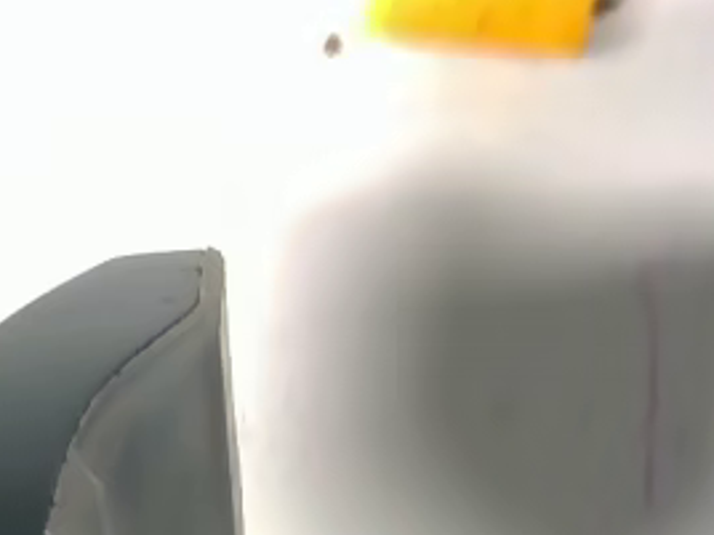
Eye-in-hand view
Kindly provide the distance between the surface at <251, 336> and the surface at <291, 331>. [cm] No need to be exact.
1
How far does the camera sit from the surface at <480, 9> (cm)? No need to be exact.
20
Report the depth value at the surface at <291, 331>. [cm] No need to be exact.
25
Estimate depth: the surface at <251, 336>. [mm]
252
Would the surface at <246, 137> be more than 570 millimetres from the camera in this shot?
No.
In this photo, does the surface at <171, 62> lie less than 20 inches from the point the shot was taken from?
Yes.
